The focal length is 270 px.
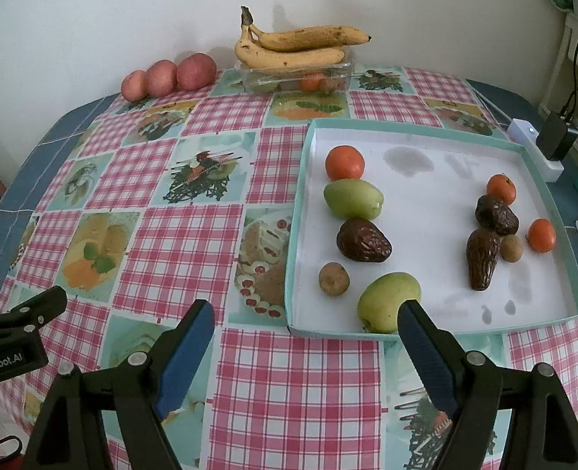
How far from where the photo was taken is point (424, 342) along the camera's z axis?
0.257 ft

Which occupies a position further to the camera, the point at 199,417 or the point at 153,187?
the point at 153,187

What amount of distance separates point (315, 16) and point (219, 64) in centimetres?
22.3

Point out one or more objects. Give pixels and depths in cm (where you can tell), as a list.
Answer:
- orange fruit (344,163): 24.4 cm
- clear container (297,81)
- desk (297,392): 17.3 cm
- small brown fruit (333,279): 20.1 cm
- green fruit (353,199): 21.8 cm
- tray (434,139): 27.9 cm

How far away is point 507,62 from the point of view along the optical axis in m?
0.356

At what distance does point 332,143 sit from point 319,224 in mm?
114

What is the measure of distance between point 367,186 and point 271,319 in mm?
133

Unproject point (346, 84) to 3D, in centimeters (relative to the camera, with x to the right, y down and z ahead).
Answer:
(9.0, -24.1, 37.9)

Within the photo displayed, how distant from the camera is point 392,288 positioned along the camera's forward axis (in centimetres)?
17.4

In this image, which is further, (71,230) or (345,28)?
(345,28)

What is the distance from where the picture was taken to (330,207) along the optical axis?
23.6 cm

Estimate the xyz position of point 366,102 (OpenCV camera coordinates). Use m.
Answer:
(0.113, -0.195, 0.355)

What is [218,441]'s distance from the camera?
0.500 feet

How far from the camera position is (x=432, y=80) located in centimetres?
40.3

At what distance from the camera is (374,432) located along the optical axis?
0.148 metres

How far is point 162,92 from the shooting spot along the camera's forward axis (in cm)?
44.7

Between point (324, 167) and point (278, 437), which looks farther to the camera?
point (324, 167)

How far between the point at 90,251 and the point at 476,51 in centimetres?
74.7
